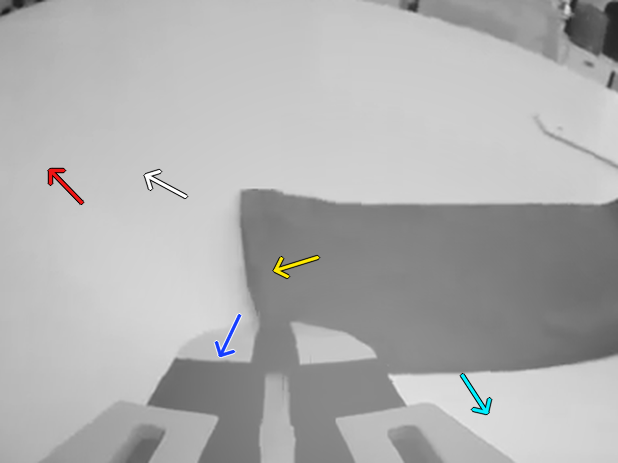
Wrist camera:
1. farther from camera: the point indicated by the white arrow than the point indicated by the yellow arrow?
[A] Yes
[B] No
A
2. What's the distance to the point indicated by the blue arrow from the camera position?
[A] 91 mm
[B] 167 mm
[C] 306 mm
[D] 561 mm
A
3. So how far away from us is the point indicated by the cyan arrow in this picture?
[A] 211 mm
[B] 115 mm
B
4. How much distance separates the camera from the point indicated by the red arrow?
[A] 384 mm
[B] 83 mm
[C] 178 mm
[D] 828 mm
C
